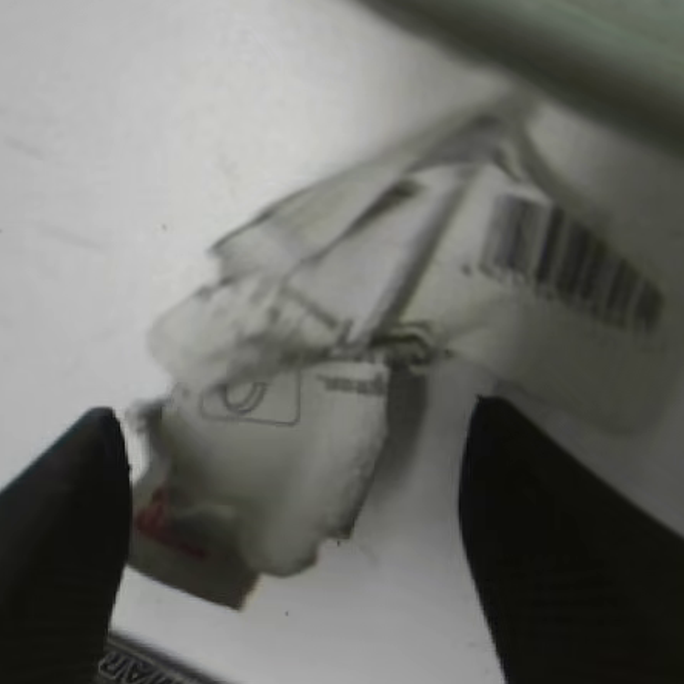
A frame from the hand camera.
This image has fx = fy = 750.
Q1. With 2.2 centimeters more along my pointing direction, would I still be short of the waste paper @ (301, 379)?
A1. No.

